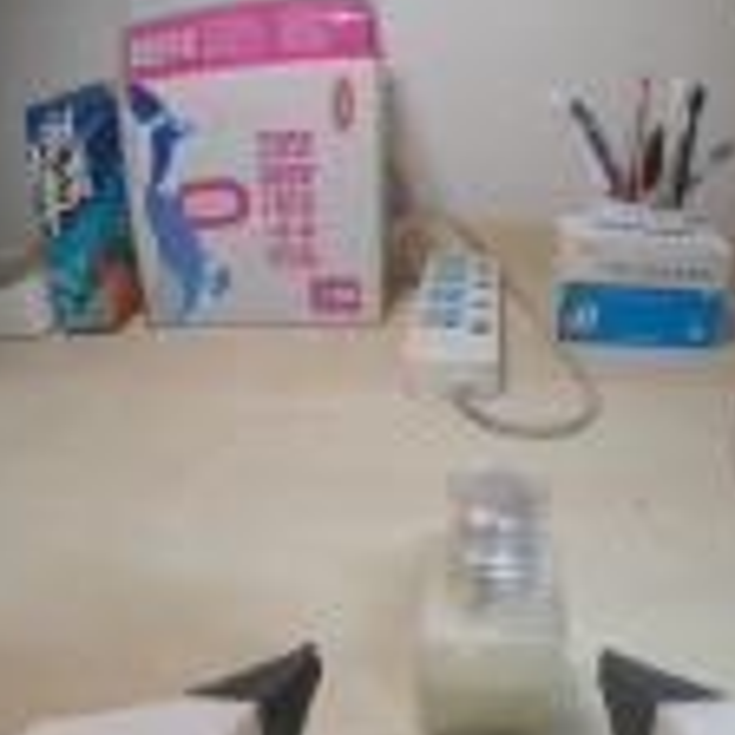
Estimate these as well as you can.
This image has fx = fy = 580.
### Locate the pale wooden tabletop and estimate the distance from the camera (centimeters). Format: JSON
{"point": [108, 528], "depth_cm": 30}

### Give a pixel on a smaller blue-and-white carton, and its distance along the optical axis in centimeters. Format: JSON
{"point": [639, 285], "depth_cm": 42}

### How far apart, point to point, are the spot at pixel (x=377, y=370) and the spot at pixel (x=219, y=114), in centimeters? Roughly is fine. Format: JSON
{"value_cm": 24}

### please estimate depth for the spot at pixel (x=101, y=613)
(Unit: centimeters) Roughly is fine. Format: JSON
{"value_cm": 24}

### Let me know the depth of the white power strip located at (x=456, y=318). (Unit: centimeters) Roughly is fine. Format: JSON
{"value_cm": 43}

